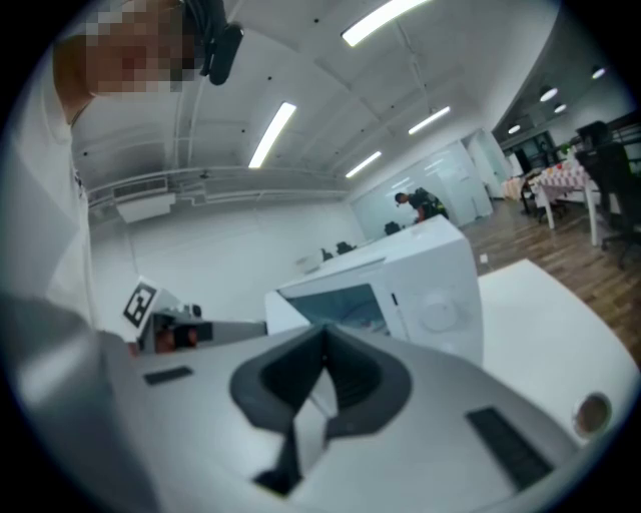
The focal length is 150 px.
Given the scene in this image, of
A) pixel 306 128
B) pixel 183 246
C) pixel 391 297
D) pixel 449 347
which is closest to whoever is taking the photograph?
pixel 449 347

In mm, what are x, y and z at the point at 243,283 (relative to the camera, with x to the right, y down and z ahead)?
(-1613, 621, 2807)

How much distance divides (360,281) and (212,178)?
3.346 metres

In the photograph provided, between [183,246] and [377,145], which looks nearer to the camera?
[183,246]

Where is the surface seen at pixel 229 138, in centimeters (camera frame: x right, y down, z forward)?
(-178.4, -216.2, 218.7)

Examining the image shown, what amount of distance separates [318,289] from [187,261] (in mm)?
3186

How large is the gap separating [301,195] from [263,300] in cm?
309.4

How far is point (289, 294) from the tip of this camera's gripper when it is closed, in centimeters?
30.7

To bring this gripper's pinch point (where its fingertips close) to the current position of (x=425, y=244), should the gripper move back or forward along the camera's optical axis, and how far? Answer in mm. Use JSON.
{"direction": "forward", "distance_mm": 54}

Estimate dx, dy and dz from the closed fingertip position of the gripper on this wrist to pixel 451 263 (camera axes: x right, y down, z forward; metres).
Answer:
(0.138, -0.042, 0.021)

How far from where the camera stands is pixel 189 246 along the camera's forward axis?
233.3 centimetres

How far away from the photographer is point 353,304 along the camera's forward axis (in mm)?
569

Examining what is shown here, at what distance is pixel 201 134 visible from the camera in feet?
5.790

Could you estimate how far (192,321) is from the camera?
11.9cm

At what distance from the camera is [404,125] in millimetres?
3539

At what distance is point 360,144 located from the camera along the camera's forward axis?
3.918m

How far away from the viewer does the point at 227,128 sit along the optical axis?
1963 mm

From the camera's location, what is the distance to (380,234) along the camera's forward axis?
17.677 ft

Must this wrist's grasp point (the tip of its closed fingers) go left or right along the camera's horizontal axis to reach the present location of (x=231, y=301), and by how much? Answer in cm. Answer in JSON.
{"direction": "left", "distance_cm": 175.8}

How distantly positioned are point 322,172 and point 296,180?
0.778 metres

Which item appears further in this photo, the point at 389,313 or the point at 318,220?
the point at 318,220

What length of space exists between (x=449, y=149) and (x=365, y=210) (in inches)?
136.84

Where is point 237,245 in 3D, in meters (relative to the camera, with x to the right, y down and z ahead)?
(-1.821, -0.136, 2.945)

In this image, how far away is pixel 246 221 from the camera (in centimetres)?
321.8

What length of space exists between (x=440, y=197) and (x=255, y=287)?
545.3 centimetres

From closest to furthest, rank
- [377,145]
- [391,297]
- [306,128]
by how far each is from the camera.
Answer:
1. [391,297]
2. [306,128]
3. [377,145]

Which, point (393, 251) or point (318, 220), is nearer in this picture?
point (393, 251)
